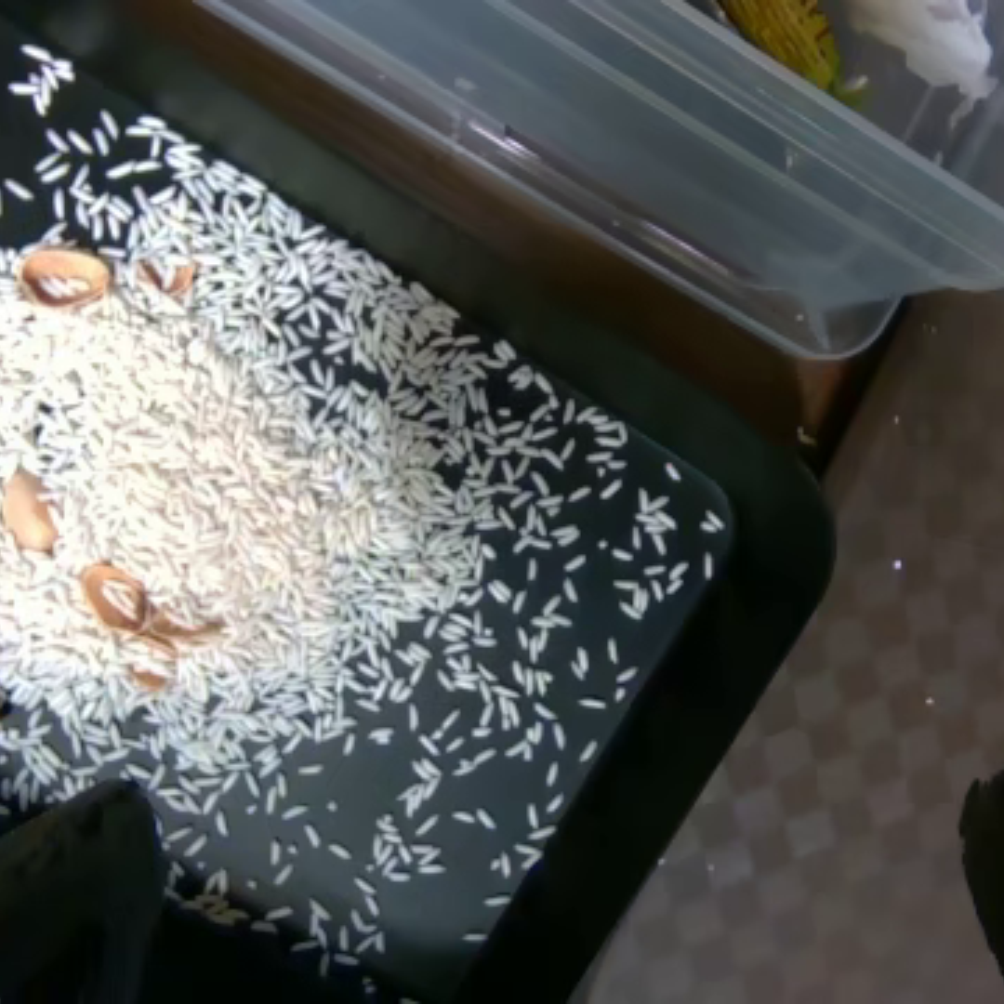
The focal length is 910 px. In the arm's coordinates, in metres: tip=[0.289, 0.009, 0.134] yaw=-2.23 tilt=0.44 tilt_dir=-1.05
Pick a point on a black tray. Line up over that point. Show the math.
Black tray: pixel (670, 743)
Going straight down, the gripper lands at: (455, 605)
Offset right in the picture: about 0.055 m
Offset up in the picture: about -0.035 m
Picture right, in the arm's axes = (cos(yaw), sin(yaw)) = (cos(-2.23), sin(-2.23)) = (-0.612, -0.790)
Picture up, in the arm's axes = (-sin(yaw), cos(yaw)) = (0.790, -0.612)
Move = offset right * picture right + offset up * picture up = 0.055 * (-0.612, -0.790) + (-0.035) * (0.790, -0.612) = (-0.061, -0.022) m
Goal = tip + move = (0.289, 0.009) + (-0.061, -0.022) = (0.228, -0.013) m
Length of the move = sqrt((-0.061)^2 + (-0.022)^2) = 0.065 m
Lined up before the move (within 0.02 m)? 0.065 >= 0.02, so no
